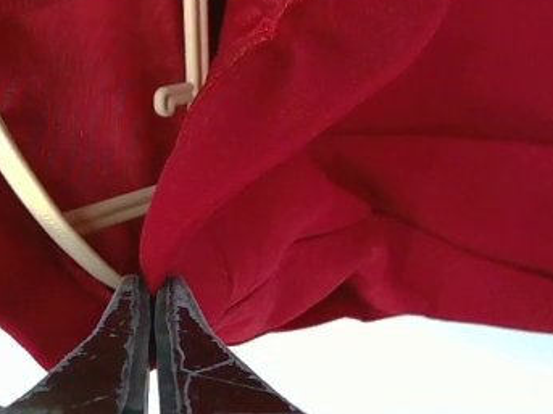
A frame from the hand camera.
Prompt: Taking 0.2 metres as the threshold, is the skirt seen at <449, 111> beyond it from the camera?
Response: Yes.

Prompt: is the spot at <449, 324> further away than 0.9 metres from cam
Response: No.

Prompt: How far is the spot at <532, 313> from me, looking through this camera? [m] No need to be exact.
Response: 0.37

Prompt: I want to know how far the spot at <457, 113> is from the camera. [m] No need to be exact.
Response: 0.35

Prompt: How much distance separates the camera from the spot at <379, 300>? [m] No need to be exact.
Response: 0.36

